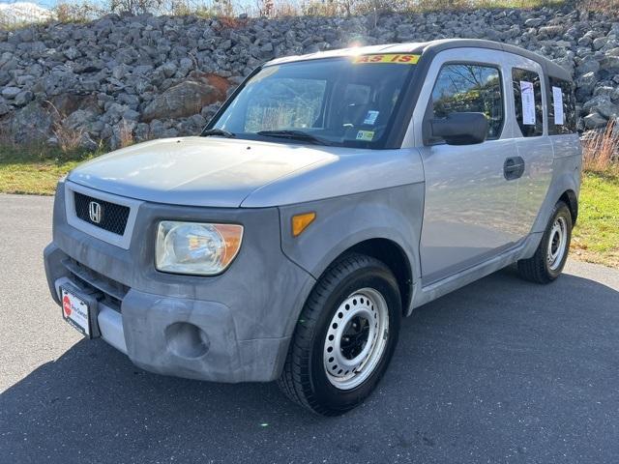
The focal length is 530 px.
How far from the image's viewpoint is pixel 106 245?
2.65m

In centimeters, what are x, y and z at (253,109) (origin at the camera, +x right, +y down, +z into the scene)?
(-41, -90, 391)

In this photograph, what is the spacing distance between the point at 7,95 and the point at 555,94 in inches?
535

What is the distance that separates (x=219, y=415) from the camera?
2.88 m

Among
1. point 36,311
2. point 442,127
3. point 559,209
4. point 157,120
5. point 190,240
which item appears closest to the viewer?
point 190,240

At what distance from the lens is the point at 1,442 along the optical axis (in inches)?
103

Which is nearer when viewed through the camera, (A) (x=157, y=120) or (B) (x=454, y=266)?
(B) (x=454, y=266)

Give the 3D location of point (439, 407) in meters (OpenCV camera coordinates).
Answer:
(0.73, 0.99, 2.98)

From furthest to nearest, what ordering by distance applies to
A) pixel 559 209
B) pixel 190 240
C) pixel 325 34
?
pixel 325 34 → pixel 559 209 → pixel 190 240

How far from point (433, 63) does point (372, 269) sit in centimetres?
144

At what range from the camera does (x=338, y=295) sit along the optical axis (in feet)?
8.75

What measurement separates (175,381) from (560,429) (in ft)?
7.14

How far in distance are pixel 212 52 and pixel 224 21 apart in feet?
5.98

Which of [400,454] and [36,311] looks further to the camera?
[36,311]

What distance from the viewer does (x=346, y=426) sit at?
2.80m

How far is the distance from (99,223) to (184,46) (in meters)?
13.2

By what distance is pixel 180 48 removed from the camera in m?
14.5

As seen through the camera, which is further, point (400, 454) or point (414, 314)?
point (414, 314)

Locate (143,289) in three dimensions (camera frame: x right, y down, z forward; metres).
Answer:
(-0.76, 0.27, 2.44)

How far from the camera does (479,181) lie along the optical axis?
3.59m

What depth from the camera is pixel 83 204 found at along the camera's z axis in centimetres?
294

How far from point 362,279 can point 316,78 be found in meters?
1.63

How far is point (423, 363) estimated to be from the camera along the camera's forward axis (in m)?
3.47
